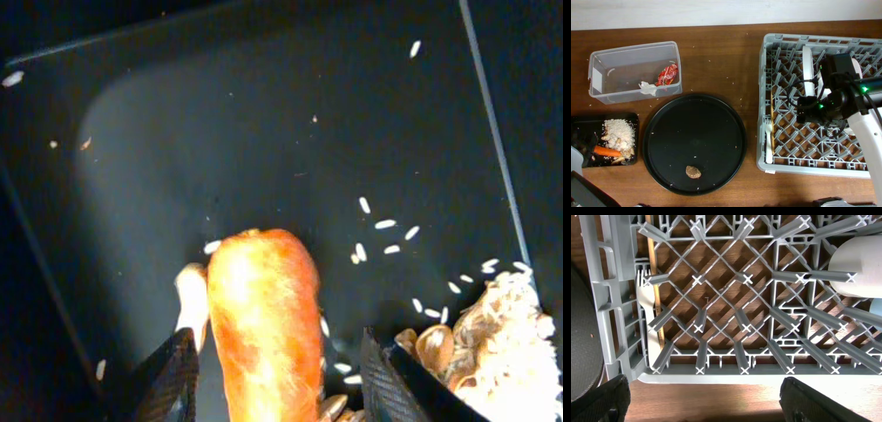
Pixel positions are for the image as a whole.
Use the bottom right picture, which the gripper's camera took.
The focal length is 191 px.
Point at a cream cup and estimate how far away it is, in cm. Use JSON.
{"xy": [865, 266], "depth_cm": 19.7}
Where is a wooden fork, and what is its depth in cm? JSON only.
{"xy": [646, 299], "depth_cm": 27.9}
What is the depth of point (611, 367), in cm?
23.1
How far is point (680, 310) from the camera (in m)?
0.305
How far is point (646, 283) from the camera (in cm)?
20.4
